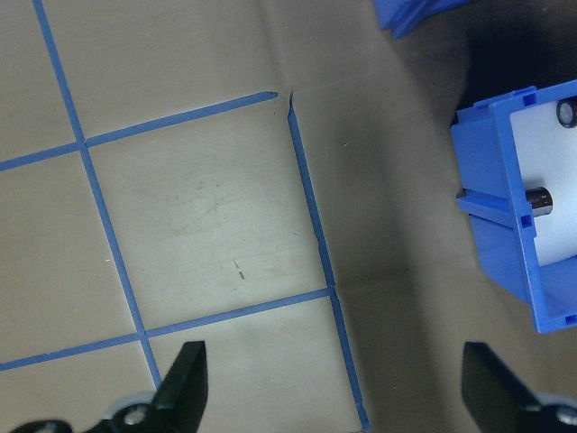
- Looking at this photo, what's the depth of the spot at pixel (x=151, y=327)? Answer in a sentence.
- It's 51.1 centimetres away.
- Please tell me the depth of the spot at pixel (x=421, y=186) as seen from the camera. Answer in a sentence.
- It's about 47.6 centimetres away.
- Estimate depth: the spot at pixel (x=287, y=357). Answer in a sentence.
- Its depth is about 51.2 centimetres.
- How far from the camera would you say the spot at pixel (x=40, y=161) is? Answer in a sentence.
- It's 48.2 centimetres away.
- Depth to the spot at pixel (x=534, y=124), please. Answer in a sentence.
- I'd say 45.1 centimetres.
